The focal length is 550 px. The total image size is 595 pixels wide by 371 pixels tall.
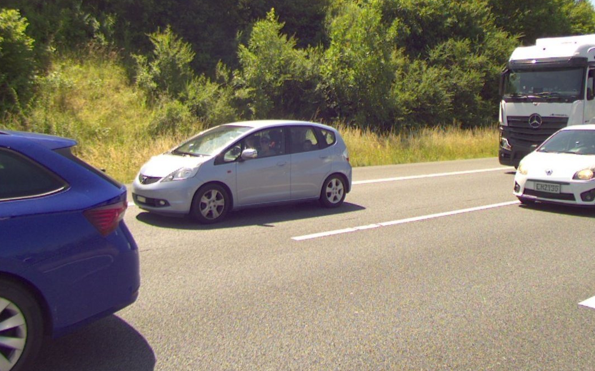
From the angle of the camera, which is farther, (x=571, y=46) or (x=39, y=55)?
(x=39, y=55)

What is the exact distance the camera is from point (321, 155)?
30.8 ft

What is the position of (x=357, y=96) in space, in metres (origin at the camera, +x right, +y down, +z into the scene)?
(2.58, -3.67, 23.53)

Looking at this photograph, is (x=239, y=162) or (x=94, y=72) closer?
(x=239, y=162)

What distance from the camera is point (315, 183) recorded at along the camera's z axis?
30.7 ft

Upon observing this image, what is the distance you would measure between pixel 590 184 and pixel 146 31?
20.7 metres

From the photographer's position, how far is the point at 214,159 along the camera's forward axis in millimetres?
8149

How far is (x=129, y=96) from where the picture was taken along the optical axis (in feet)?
63.7

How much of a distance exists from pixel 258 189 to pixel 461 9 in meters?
27.4

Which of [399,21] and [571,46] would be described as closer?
[571,46]

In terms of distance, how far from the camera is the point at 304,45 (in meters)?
28.8

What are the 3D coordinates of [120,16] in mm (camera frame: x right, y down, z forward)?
(-7993, -7321, 24181)

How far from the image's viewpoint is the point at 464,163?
61.8 ft

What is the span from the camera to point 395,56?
91.1 ft

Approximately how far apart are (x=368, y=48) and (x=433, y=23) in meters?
10.6

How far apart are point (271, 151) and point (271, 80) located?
13.4 m

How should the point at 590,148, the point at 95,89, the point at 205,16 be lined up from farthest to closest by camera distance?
1. the point at 205,16
2. the point at 95,89
3. the point at 590,148

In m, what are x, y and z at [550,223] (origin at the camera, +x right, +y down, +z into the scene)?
(3.72, 0.52, 8.30)

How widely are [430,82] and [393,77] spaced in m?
2.08

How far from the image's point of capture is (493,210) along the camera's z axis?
947cm

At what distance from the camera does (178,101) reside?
1842cm

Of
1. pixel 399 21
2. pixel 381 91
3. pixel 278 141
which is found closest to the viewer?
pixel 278 141

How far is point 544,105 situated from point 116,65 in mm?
15584
